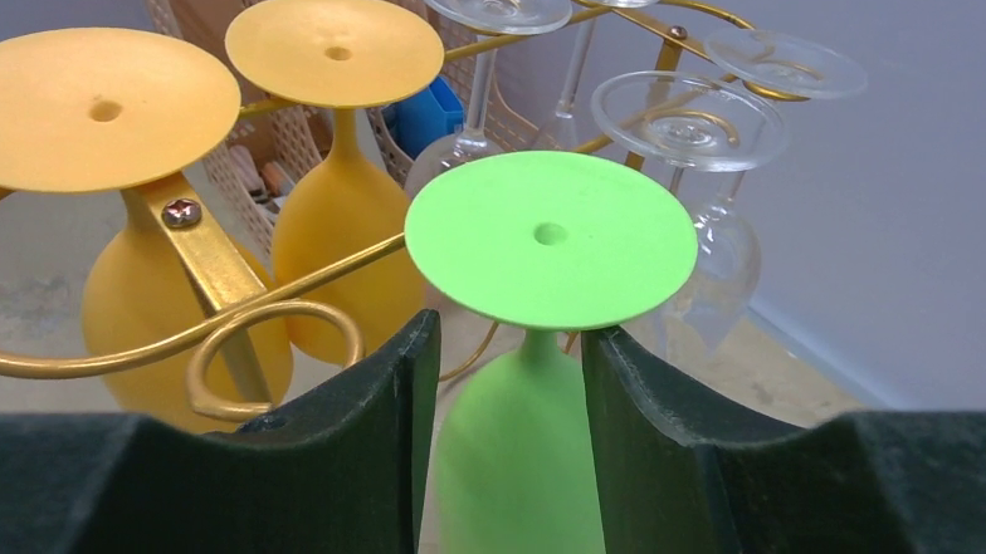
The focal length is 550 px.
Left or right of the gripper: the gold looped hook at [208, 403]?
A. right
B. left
B
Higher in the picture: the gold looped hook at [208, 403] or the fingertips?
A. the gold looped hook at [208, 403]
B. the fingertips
B
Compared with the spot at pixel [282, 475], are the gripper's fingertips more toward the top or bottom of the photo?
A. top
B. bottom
A
